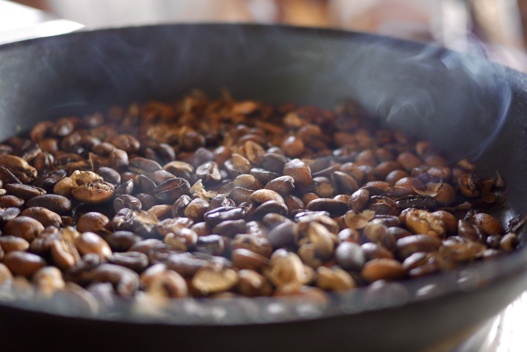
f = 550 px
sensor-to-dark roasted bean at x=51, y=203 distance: 141 millimeters
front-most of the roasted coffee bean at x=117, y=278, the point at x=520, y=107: The roasted coffee bean at x=117, y=278
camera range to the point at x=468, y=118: 166 millimeters
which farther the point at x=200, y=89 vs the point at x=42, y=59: The point at x=200, y=89
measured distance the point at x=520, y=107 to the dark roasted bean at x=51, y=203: 127 millimeters
